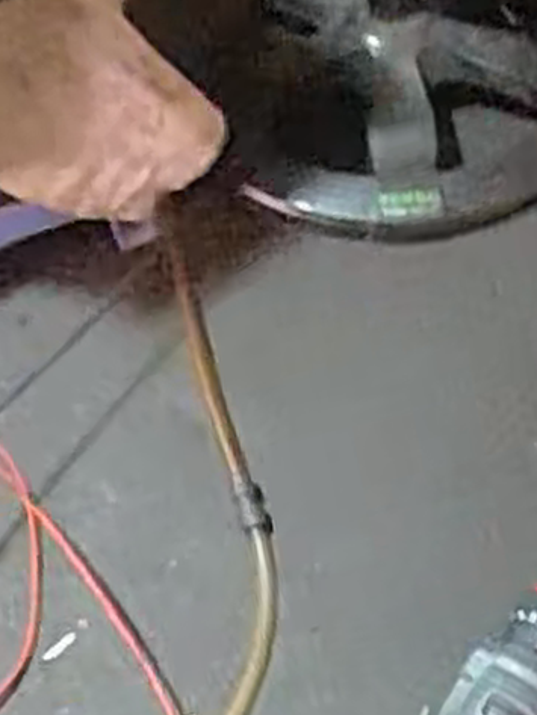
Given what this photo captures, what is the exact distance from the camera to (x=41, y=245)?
0.982 metres

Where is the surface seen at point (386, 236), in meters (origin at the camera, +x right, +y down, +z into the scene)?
(0.101, -0.104, 1.025)

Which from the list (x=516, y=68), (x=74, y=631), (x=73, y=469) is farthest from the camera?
(x=516, y=68)

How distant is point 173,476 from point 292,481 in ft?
0.717

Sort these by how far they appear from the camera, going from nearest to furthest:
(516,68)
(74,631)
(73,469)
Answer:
(74,631), (73,469), (516,68)

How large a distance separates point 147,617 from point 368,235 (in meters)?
0.383

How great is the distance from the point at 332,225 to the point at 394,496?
0.848 ft

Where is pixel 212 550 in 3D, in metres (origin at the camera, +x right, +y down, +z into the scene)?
(-0.040, 0.139, 0.860)

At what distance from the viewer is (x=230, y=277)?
1.034 metres

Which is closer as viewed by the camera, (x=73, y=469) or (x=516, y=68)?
(x=73, y=469)

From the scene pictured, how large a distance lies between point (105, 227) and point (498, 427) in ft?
1.292

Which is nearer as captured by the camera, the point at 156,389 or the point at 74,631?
the point at 74,631

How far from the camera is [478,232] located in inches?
40.54

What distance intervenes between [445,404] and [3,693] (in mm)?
478

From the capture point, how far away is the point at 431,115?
1095mm

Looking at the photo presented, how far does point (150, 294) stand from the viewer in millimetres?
959

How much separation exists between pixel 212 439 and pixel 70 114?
0.271 m

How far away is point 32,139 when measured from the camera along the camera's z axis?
91.2 cm

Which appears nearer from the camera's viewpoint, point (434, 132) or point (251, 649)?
point (251, 649)

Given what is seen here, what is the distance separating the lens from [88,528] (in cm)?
87.9

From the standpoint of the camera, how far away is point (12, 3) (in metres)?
0.823

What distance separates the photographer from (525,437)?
107.9 centimetres

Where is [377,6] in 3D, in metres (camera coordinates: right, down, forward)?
(0.100, -0.324, 1.098)
